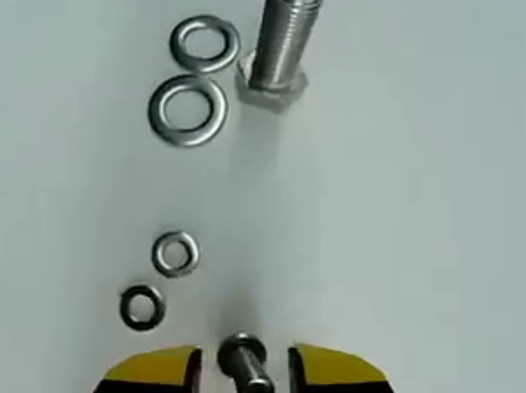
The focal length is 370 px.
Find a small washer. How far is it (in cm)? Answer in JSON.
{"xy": [200, 23], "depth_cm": 18.3}
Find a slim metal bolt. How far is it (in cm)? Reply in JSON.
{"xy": [294, 0], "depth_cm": 11.1}
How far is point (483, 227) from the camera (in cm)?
16.3
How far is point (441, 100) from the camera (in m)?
0.182
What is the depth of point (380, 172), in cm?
16.8
